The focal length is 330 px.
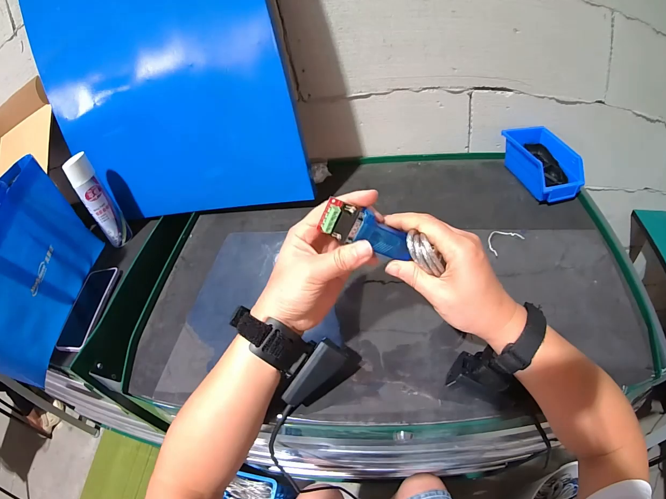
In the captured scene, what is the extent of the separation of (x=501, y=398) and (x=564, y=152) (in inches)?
17.36

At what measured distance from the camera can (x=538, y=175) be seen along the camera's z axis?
1.438ft

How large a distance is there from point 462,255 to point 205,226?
436mm

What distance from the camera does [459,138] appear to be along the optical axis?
556mm

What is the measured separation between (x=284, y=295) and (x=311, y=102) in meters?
0.408

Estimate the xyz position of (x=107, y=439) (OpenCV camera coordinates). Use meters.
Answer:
(-1.041, 0.907, 1.097)

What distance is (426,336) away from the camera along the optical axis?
13.33 inches

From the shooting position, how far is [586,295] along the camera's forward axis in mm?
329

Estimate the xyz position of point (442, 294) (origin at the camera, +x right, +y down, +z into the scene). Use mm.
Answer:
(88, 36, 254)

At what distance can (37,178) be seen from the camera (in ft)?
1.288

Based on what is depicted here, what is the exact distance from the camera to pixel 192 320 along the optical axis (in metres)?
0.399

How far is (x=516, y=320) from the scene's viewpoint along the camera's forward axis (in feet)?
0.771

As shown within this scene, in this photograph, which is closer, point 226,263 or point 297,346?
point 297,346

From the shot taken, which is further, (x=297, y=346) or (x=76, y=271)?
(x=76, y=271)

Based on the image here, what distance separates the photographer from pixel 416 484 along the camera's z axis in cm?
52.5

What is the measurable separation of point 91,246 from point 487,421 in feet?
2.282

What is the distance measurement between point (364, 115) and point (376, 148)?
0.231 feet

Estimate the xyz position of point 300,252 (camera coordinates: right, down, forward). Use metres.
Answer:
(-0.027, 0.003, 0.274)

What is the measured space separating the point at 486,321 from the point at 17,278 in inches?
23.19

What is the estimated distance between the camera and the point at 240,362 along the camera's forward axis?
26.5 centimetres
